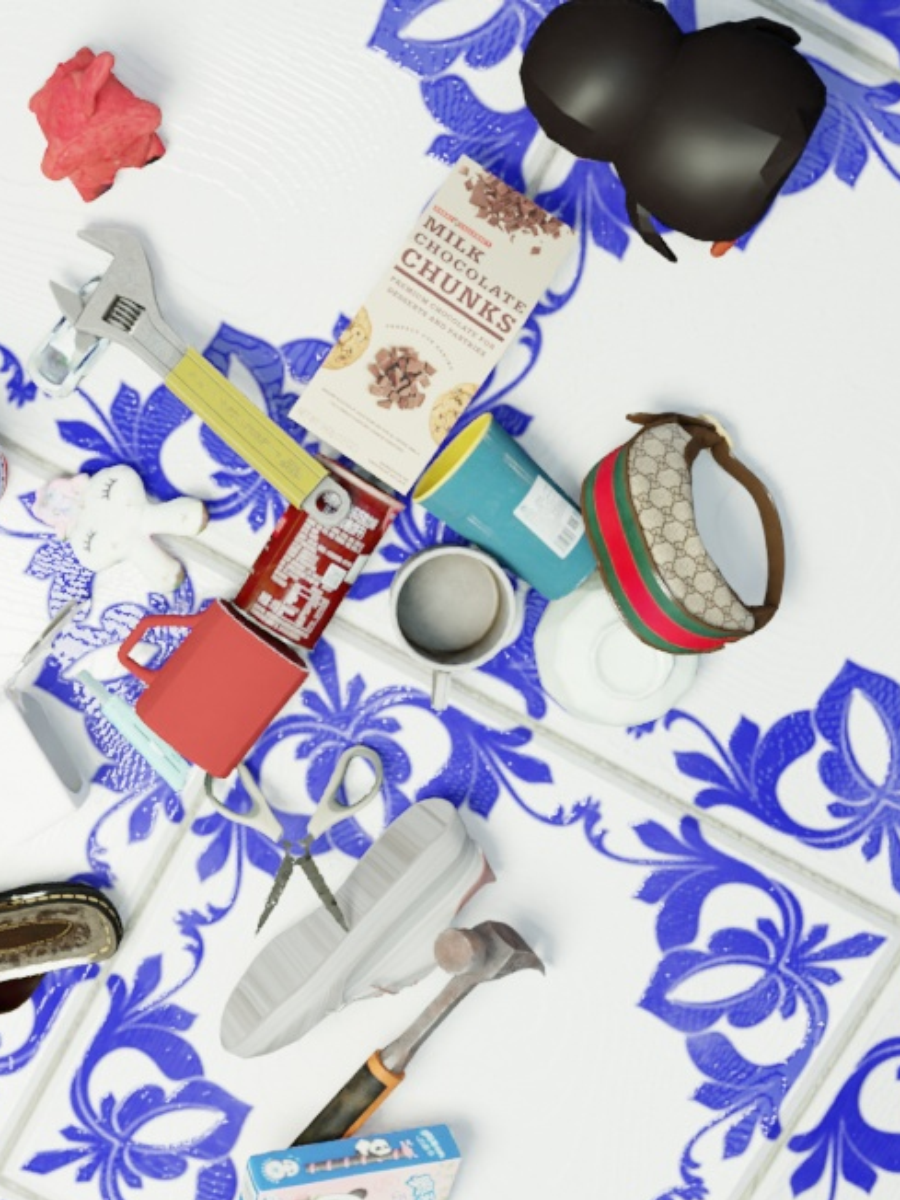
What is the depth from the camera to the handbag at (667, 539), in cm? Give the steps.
Edges: (679, 413), (679, 654)
Real size across the view ≈ 16.3 cm
Size in pixels = 654 − 413 = 241 px
Focal length ≈ 1690 px
Depth = focal length × real size / size in pixels = 1690 × 16.3 / 241 = 114.3 cm
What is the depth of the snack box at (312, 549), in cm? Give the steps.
Edges: (365, 474), (267, 631)
Real size across the view ≈ 12.8 cm
Size in pixels = √((365 − 267)² + (631 − 474)²) = 185 px
Depth = focal length × real size / size in pixels = 1690 × 12.8 / 185 = 116.9 cm
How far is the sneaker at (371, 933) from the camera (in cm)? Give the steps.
Edges: (236, 1056), (472, 831)
Real size across the view ≈ 23.1 cm
Size in pixels = √((472 − 236)² + (1056 − 831)²) = 326 px
Depth = focal length × real size / size in pixels = 1690 × 23.1 / 326 = 119.8 cm
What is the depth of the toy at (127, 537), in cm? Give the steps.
Edges: (33, 513), (207, 513)
Real size across the view ≈ 12.3 cm
Size in pixels = 207 − 33 = 174 px
Depth = focal length × real size / size in pixels = 1690 × 12.3 / 174 = 119.5 cm
